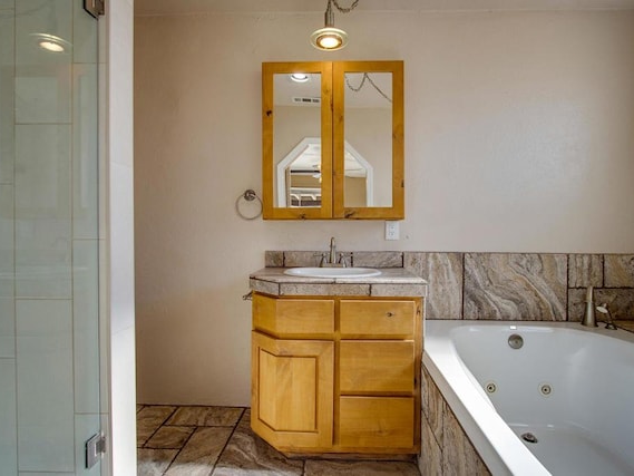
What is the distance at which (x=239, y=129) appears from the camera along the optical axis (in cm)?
217

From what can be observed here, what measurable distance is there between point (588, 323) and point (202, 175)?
2.32m

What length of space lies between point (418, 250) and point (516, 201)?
63 centimetres

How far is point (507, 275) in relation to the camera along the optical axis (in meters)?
2.07

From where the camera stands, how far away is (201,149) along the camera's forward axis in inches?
86.4

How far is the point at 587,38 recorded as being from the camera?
2035mm

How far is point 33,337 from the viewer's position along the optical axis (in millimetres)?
1151

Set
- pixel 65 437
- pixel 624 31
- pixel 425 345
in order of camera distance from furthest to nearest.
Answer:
pixel 624 31 > pixel 425 345 > pixel 65 437

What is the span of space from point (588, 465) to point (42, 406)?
202 cm

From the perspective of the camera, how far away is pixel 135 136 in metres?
2.22

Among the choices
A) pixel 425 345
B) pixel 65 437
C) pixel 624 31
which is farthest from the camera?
pixel 624 31

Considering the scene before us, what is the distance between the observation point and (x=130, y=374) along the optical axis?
1212mm

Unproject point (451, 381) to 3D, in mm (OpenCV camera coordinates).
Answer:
(457, 486, 1207)

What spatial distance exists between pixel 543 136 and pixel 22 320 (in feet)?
8.39

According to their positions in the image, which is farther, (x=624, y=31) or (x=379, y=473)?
(x=624, y=31)

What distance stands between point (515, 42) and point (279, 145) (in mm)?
1495

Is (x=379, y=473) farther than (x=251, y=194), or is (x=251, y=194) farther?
(x=251, y=194)

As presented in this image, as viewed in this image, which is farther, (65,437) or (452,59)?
(452,59)

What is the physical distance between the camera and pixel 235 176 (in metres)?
2.18

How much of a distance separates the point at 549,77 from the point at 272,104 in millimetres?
1608

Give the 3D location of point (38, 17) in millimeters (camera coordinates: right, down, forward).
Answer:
(-839, -665, 1098)

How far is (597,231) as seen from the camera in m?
2.04

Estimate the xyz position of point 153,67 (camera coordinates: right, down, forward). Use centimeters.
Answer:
(-99, -104, 220)
